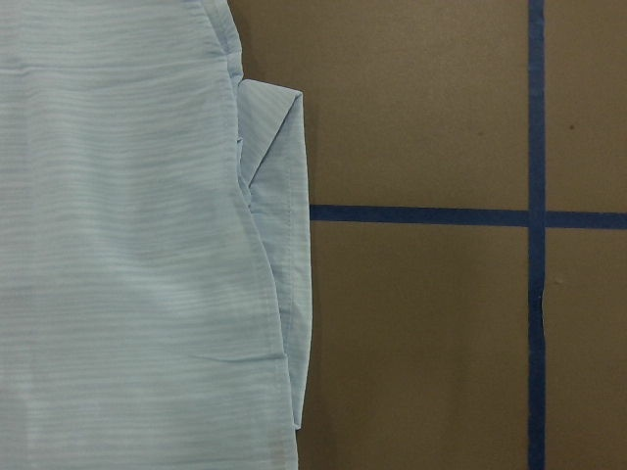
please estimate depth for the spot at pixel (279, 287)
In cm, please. 27.0 centimeters
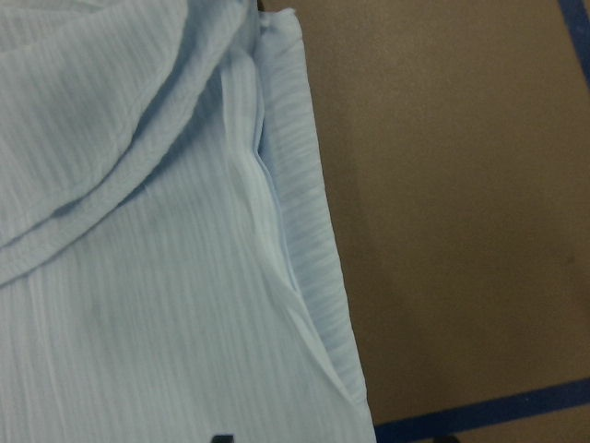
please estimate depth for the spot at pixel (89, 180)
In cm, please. 20.3 centimeters
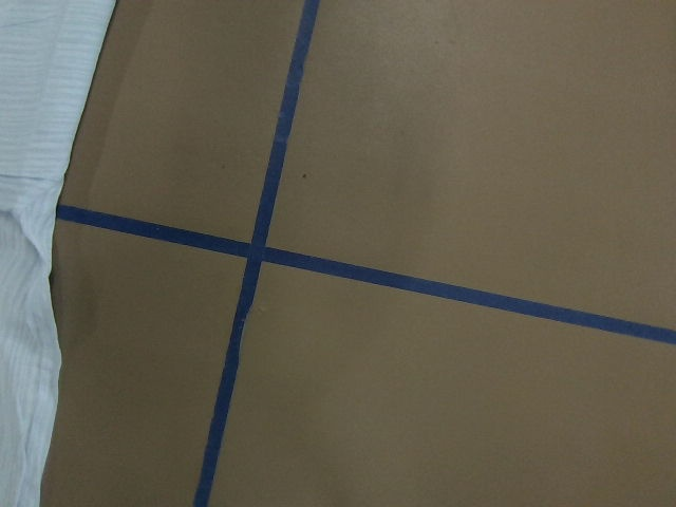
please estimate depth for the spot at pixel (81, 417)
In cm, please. 32.0 centimeters
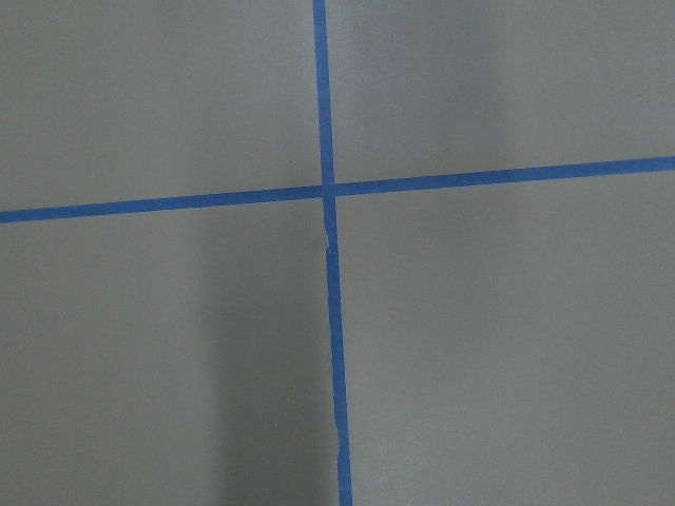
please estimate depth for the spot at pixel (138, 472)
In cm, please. 38.4 centimeters
